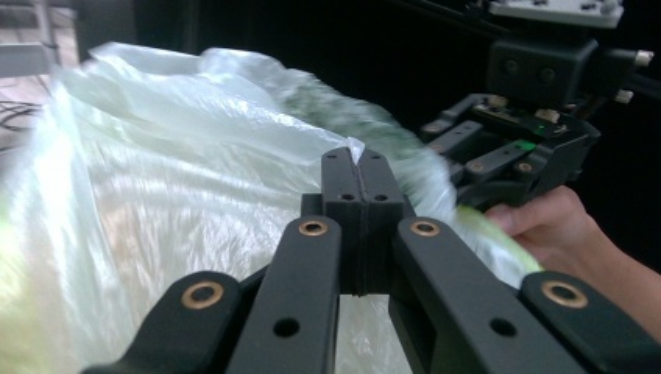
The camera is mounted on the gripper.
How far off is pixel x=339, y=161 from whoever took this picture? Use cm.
11.1
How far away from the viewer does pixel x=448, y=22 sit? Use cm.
103.3
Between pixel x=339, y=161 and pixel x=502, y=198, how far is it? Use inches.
3.6
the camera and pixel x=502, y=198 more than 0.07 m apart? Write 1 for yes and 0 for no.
1
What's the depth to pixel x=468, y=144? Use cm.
18.0
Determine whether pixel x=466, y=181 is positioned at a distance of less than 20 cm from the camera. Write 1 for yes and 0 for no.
1
